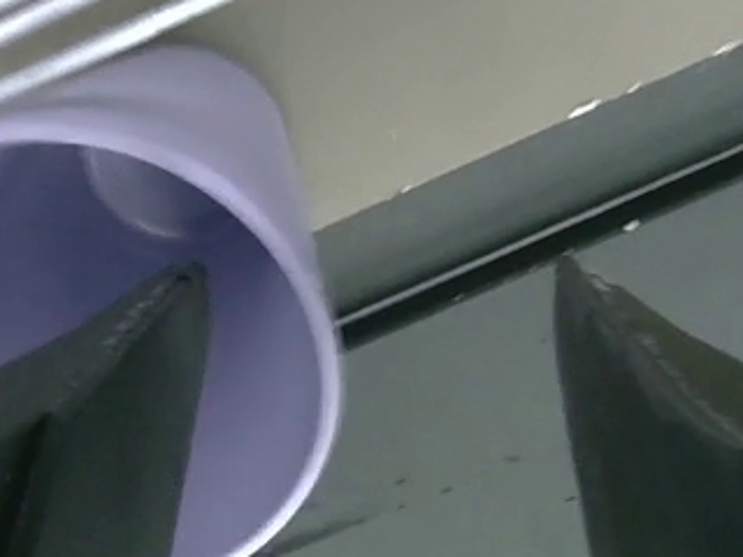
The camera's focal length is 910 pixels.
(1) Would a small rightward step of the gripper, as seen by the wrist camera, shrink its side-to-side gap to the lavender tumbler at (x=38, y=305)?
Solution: No.
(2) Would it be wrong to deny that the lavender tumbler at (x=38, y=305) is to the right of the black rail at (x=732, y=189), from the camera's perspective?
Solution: No.
